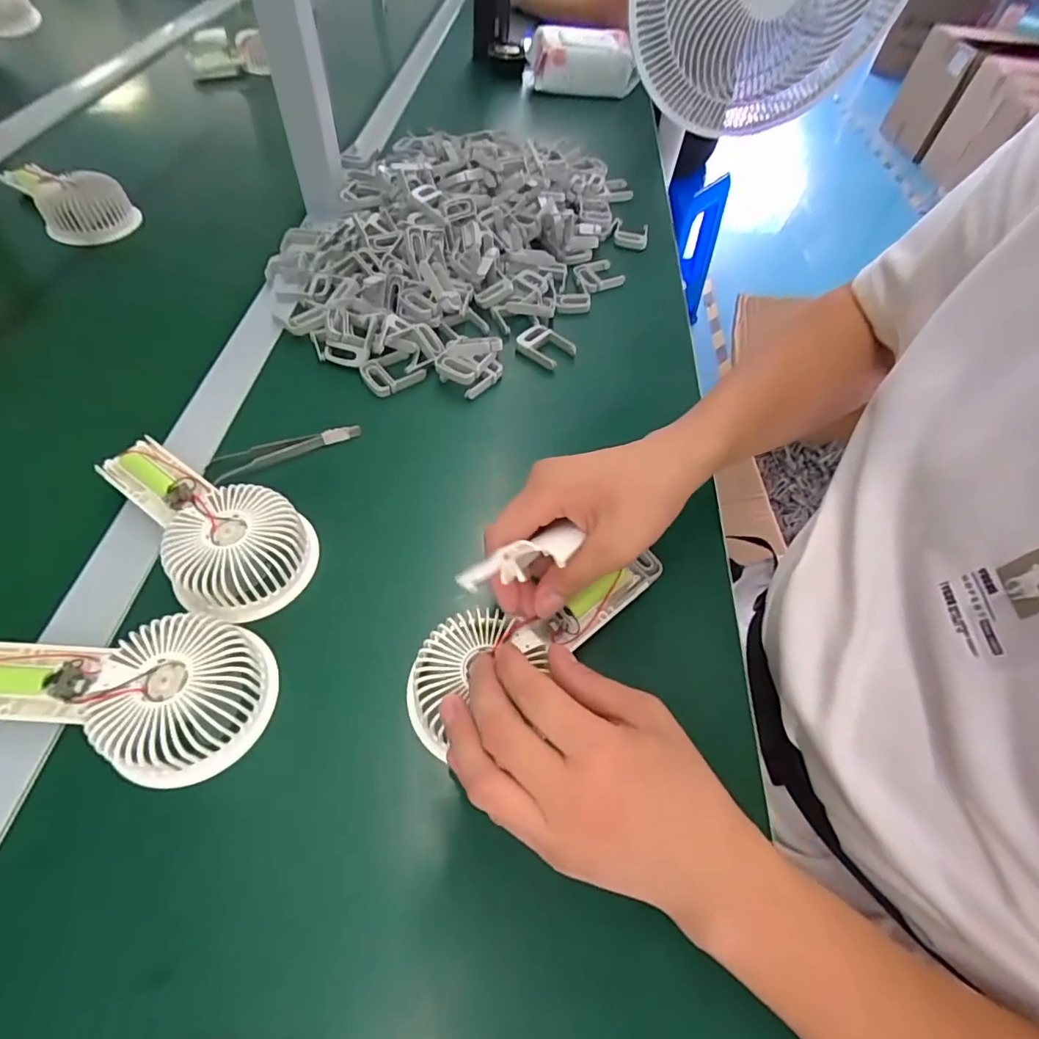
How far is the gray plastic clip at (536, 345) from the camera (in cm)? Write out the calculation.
Edge pixels: (527, 328), (574, 357)
Physical span parallel to the image plane ≈ 5.2 cm
Span in pixels = √((574 - 527)² + (357 - 328)²) = 55 px
Focal length ≈ 520 px
Depth = focal length · physical span / span in pixels = 520 · 5.2 / 55 = 49.2 cm
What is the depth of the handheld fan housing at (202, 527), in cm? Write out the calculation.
Edge pixels: (146, 436), (262, 619)
Physical span parallel to the image plane ≈ 14.3 cm
Span in pixels = √((262 - 146)² + (619 - 436)²) = 217 px
Depth = focal length · physical span / span in pixels = 520 · 14.3 / 217 = 34.3 cm
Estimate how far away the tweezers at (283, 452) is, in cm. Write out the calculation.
Edge pixels: (205, 474), (361, 429)
Physical span parallel to the image plane ≈ 12.5 cm
Span in pixels = √((361 - 205)² + (474 - 429)²) = 162 px
Depth = focal length · physical span / span in pixels = 520 · 12.5 / 162 = 40.1 cm
